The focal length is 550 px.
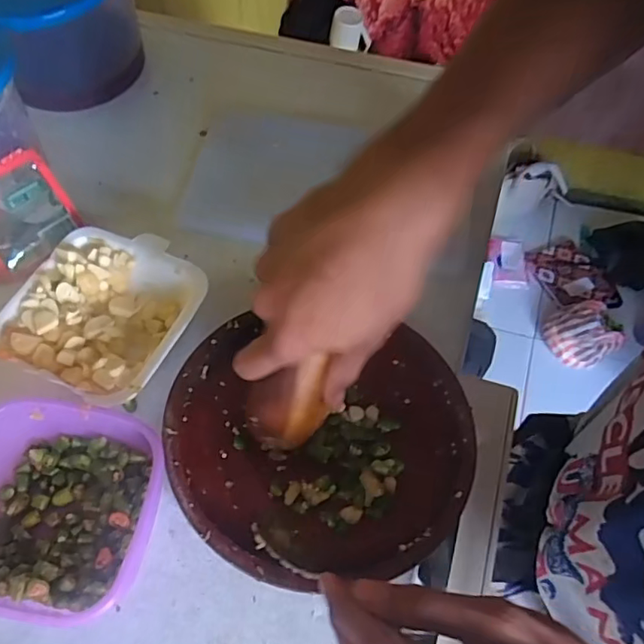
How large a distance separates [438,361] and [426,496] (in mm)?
93

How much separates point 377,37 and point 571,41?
4.726 feet

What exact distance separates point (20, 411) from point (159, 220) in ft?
0.675

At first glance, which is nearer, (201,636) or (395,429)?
(201,636)

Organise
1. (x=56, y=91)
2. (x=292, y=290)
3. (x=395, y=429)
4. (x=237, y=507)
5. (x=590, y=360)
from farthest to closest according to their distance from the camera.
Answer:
1. (x=590, y=360)
2. (x=56, y=91)
3. (x=395, y=429)
4. (x=237, y=507)
5. (x=292, y=290)

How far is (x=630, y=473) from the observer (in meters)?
0.319

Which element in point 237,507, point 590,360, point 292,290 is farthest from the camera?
point 590,360

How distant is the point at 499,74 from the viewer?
0.265 m

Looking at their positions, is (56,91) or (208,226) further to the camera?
(56,91)

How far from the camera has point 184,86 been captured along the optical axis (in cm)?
56.9

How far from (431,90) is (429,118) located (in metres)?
0.022

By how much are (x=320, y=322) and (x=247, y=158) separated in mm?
268

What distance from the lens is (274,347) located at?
290 millimetres

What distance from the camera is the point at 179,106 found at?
1.803 ft

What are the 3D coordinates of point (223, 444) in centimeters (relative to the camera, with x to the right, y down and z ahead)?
(-6.5, 8.0, 34.7)

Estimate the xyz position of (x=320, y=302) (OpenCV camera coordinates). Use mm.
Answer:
(-1, -9, 271)

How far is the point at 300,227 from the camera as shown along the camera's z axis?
27.5 cm

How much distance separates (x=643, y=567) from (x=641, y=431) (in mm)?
73

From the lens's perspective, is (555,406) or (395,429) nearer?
(395,429)

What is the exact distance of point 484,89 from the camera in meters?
0.262

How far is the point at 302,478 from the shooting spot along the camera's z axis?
1.117 ft

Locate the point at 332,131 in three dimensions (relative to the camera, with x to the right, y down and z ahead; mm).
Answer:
(7, -171, 525)

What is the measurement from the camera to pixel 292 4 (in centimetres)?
152.2
